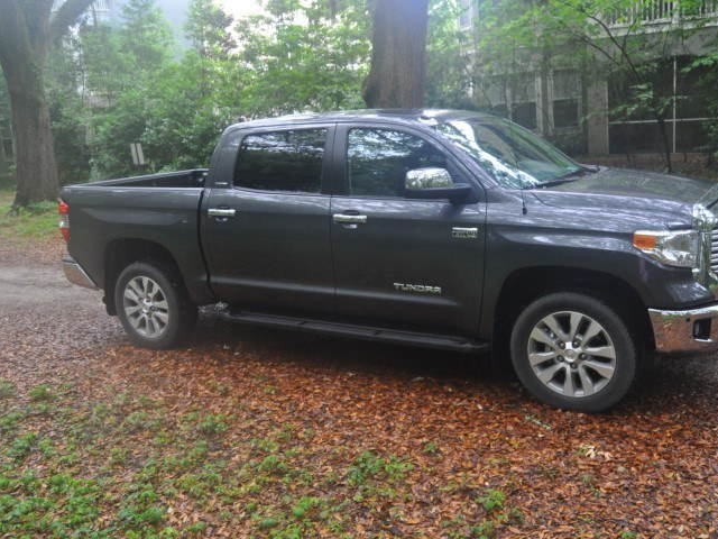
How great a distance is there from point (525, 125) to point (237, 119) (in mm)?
7927

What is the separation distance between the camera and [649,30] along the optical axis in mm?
18093

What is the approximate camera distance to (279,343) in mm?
6635

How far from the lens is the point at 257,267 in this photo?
5.86m

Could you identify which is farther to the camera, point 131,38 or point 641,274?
point 131,38

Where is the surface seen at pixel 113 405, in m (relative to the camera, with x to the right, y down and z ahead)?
(-1.72, 0.96, 5.27)

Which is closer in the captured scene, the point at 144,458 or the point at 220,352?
the point at 144,458

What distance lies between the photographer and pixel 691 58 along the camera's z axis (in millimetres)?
18038

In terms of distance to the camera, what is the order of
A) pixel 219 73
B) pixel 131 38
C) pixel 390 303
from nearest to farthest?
pixel 390 303
pixel 219 73
pixel 131 38

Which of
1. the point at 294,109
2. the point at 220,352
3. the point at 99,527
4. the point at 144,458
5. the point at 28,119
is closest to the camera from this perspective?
the point at 99,527

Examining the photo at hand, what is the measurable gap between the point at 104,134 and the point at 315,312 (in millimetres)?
17005

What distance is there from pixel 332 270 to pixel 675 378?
2559mm

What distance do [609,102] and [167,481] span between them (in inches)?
698

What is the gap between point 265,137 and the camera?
6.03 m

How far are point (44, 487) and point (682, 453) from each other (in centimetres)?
353

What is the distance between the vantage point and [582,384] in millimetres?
4629

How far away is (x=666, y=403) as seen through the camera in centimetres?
475

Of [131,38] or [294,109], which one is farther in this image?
[131,38]

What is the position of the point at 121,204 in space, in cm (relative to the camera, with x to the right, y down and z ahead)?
(-206, -56, 651)

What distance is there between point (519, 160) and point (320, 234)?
157 cm

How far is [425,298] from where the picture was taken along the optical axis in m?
5.12

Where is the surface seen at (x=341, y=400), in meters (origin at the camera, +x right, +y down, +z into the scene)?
(-0.12, 0.91, 5.16)

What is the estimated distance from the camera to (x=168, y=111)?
1949 centimetres
